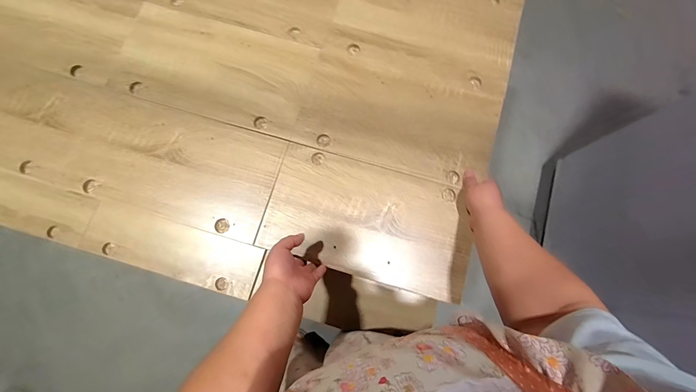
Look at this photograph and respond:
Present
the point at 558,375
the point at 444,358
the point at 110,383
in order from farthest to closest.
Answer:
the point at 110,383
the point at 444,358
the point at 558,375

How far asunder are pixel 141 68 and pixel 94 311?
3.489 ft

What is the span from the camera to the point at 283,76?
0.625m

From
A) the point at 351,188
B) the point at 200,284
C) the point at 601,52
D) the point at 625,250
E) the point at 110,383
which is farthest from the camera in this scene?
the point at 601,52

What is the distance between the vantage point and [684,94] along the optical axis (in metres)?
1.365

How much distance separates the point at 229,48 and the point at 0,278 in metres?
1.317

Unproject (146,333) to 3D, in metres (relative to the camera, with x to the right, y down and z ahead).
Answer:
(-0.733, 0.498, 1.203)

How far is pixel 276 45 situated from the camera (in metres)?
0.637

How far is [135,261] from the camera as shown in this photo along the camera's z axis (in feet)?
2.237

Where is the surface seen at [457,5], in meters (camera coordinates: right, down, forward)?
(0.221, -0.383, 0.666)

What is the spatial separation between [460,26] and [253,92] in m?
0.426

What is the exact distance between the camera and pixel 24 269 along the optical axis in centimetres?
120.9

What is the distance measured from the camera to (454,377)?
22.7 cm

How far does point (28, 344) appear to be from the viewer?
3.836ft

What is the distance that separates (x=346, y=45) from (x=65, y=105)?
0.535 m

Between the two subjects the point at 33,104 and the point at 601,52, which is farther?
the point at 601,52

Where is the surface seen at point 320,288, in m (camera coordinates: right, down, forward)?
(-0.055, 0.187, 0.672)

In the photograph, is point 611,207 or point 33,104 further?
point 611,207

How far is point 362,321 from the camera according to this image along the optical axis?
2.161 feet

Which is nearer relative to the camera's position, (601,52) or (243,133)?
(243,133)

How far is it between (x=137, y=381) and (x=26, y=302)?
0.495m

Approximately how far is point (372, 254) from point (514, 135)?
1.072m

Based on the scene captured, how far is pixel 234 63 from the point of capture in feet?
2.051
